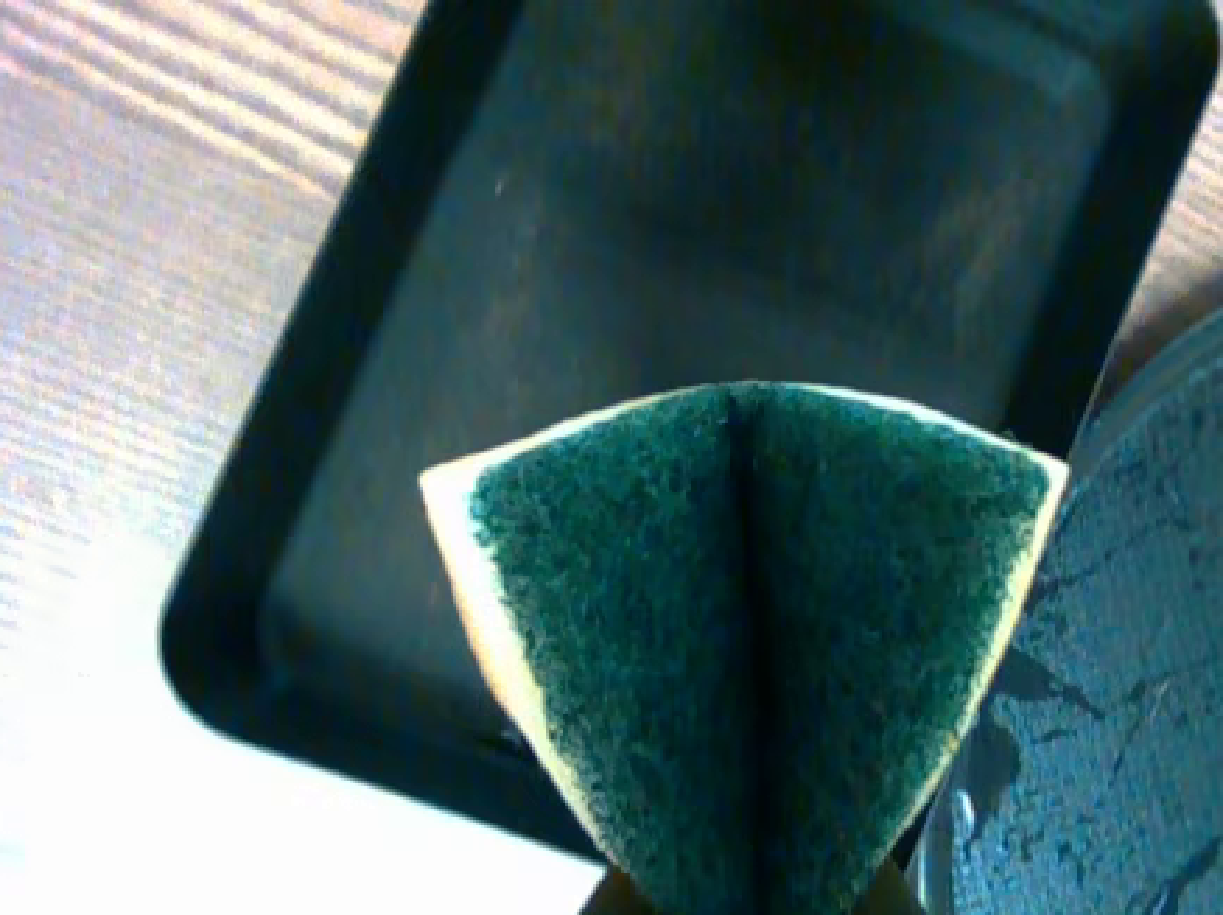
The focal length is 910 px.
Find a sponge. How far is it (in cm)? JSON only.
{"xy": [745, 549], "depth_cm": 7.7}
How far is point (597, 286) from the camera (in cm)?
25.4
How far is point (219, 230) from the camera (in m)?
0.239
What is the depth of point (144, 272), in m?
0.237
